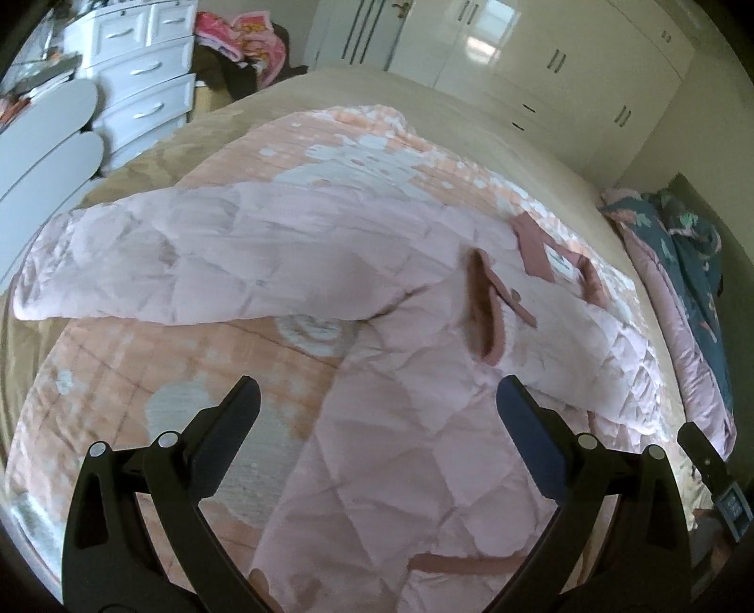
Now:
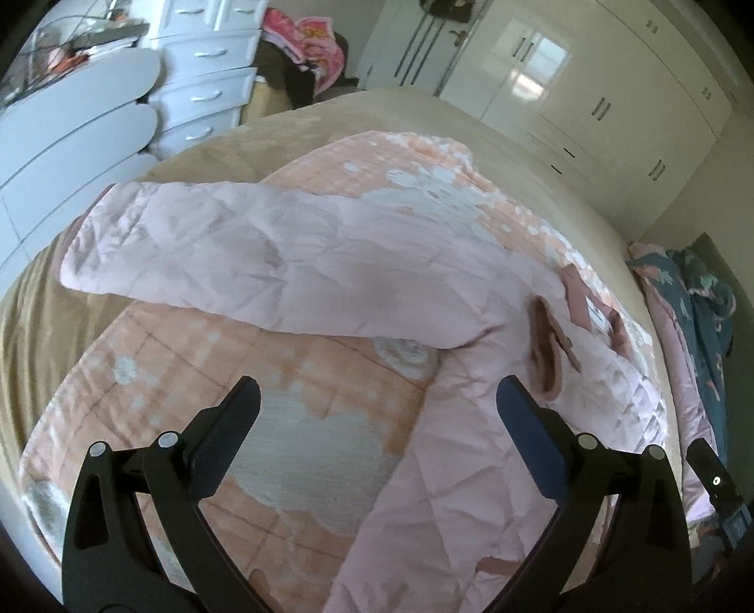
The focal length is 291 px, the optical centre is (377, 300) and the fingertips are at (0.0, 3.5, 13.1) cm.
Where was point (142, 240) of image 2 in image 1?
[68, 264]
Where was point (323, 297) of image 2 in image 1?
[212, 285]
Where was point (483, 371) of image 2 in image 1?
[401, 339]
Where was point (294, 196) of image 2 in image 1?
[198, 192]
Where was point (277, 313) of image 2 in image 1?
[170, 308]
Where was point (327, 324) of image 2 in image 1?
[217, 311]
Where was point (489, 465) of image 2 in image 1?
[413, 447]
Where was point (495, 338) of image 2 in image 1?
[418, 301]
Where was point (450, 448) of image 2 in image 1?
[356, 430]
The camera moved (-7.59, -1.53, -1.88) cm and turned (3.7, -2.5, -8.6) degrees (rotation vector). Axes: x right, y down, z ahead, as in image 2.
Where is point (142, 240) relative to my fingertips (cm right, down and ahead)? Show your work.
Match in image 1: (68, 264)
Lens distortion: too large to triangulate
Depth ~ 18.8 cm
Right of the camera ~ -20.4 cm
Down from the camera ~ -5.2 cm
Offset = (right, down, depth) - fingertips = (-20.4, -5.2, 18.8) - (0.0, 3.5, 13.1) = (-20.4, -8.7, 5.7) cm
Between the fingers? no
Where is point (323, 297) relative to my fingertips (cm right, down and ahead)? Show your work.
Match in image 1: (212, 285)
Lens distortion: too large to triangulate
Depth ~ 22.2 cm
Right of the camera = (x - centre x) * depth / focal length = (323 - 377) * 22.2 / 291 = -4.1 cm
Down from the camera = (y - centre y) * depth / focal length = (297 - 300) * 22.2 / 291 = -0.2 cm
Offset = (right, down, depth) - fingertips = (-4.1, -0.2, 22.2) - (0.0, 3.5, 13.1) = (-4.1, -3.7, 9.1) cm
Between the fingers? no
